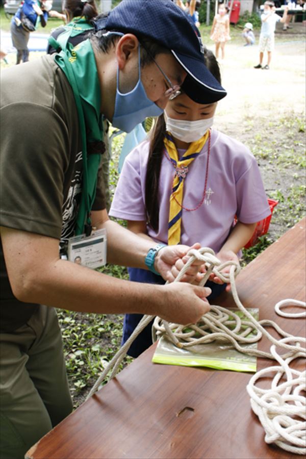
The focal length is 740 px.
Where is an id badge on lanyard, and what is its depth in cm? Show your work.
Location: (88, 249)
Opposite edges: (68, 256), (106, 243)
Size in the image = sqrt((106 - 68)**2 + (256 - 243)**2) = 40 px
Actual size ~ 8.0 cm
Depth = focal length * actual size / size in the image = 740 * 8.0 / 40 = 148.0 cm
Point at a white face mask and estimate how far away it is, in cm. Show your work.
Location: (188, 128)
Opposite edges: (166, 128), (210, 127)
Size in the image = sqrt((210 - 166)**2 + (128 - 127)**2) = 44 px
Actual size ~ 10.2 cm
Depth = focal length * actual size / size in the image = 740 * 10.2 / 44 = 171.5 cm
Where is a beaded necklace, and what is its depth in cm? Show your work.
Location: (185, 173)
Opposite edges: (188, 211), (209, 130)
Size in the image = sqrt((209 - 188)**2 + (211 - 130)**2) = 84 px
Actual size ~ 18.9 cm
Depth = focal length * actual size / size in the image = 740 * 18.9 / 84 = 166.5 cm
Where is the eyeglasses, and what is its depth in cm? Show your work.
Location: (171, 87)
Opposite edges: (142, 43), (176, 97)
Size in the image = sqrt((176 - 142)**2 + (97 - 43)**2) = 64 px
Actual size ~ 11.8 cm
Depth = focal length * actual size / size in the image = 740 * 11.8 / 64 = 136.4 cm
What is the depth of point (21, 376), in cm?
143.2
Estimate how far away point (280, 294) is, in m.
1.57
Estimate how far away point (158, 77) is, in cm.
133.8
